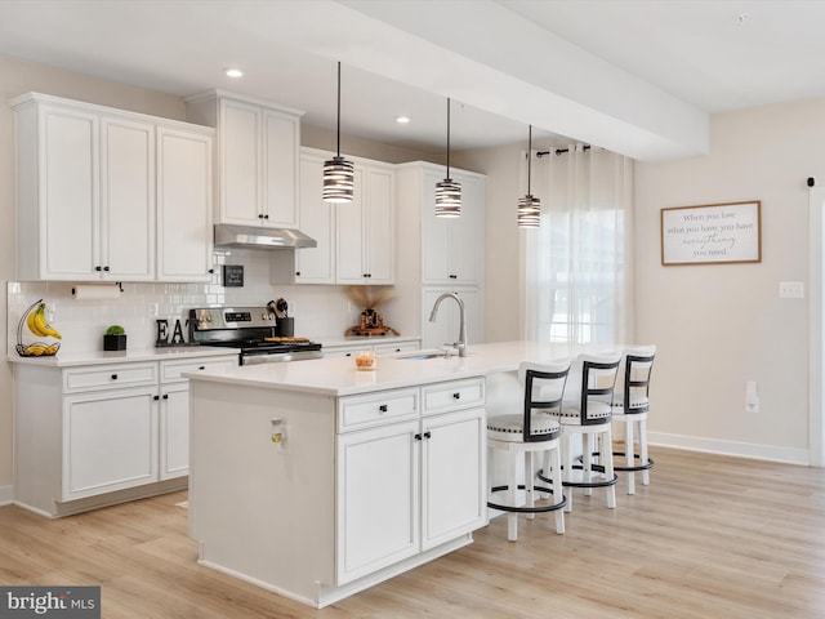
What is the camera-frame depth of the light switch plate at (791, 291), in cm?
577.3
